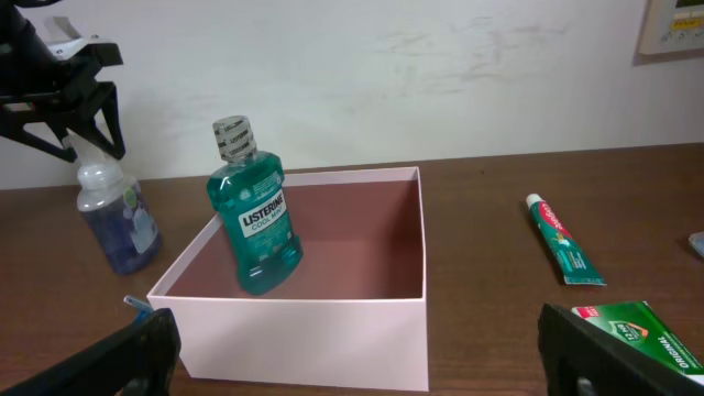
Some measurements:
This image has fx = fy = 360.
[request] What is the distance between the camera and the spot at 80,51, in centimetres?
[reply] It's about 36.1 centimetres away.
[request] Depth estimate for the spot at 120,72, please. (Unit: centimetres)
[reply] It's roughly 61.1 centimetres from the lens.
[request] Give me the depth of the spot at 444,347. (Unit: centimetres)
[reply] That's 28.7 centimetres.
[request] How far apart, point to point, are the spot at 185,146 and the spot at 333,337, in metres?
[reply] Close to 0.559 metres.
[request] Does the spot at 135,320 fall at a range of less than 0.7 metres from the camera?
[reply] Yes
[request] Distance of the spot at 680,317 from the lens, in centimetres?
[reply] Depth: 28.3 centimetres.
